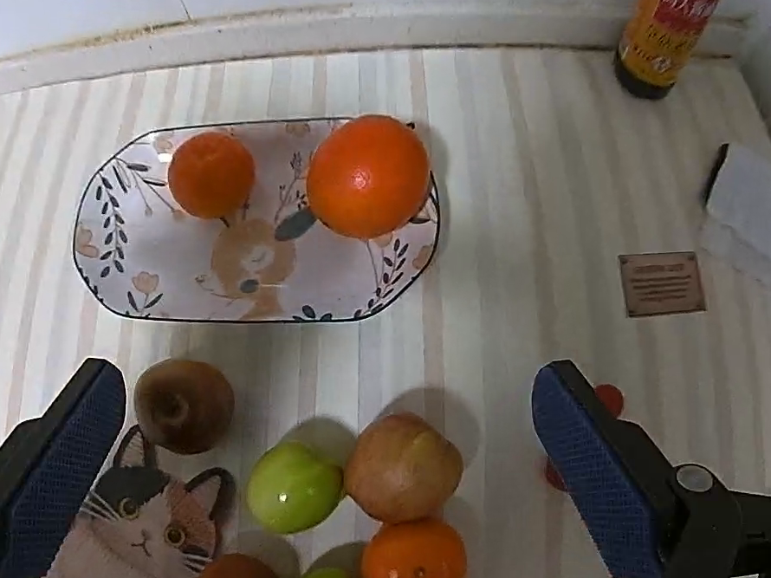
Question: If the brown card at (659, 282) were nudged slightly rightward in the image, would it get farther sideways from the orange at (371, 172)?
Answer: yes

Question: If the brown card at (659, 282) were pushed directly away from the orange at (371, 172), would it move to the left or right in the image?
Answer: right

Question: To hide the part of the patterned plate at (149, 263), which half of the photo should you cover, the left or right?
Answer: left

